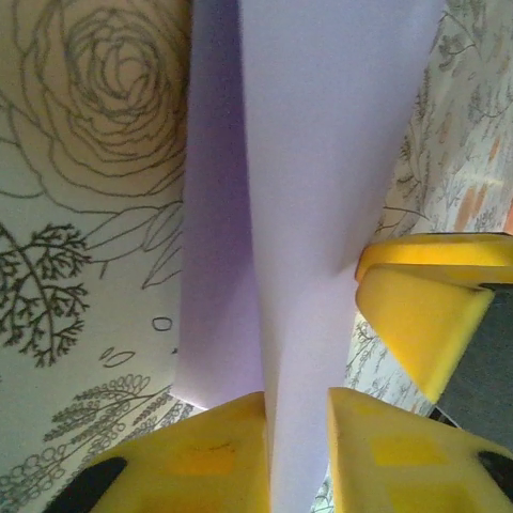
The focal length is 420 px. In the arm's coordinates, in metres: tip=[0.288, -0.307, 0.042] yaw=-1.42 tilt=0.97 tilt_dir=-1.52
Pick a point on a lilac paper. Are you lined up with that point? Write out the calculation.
Lilac paper: at (218, 362)
Where the gripper would land, going straight down: (223, 366)
Offset right in the image ≈ -0.002 m
Offset up in the image ≈ 0.002 m
Image right, in the arm's axes = (cos(yaw), sin(yaw)) = (cos(-1.42), sin(-1.42)) = (0.150, -0.989)
Image up, in the arm's axes = (-sin(yaw), cos(yaw)) = (0.989, 0.150)
Move = offset right × image right + offset up × image up = -0.002 × (0.150, -0.989) + 0.002 × (0.989, 0.150) = (0.002, 0.002) m
Goal = tip + move = (0.288, -0.307) + (0.002, 0.002) = (0.290, -0.305) m
Length of the move = √(0.002² + 0.002²) = 0.003 m
Lined up (within 0.02 m)? 0.003 < 0.02, so yes
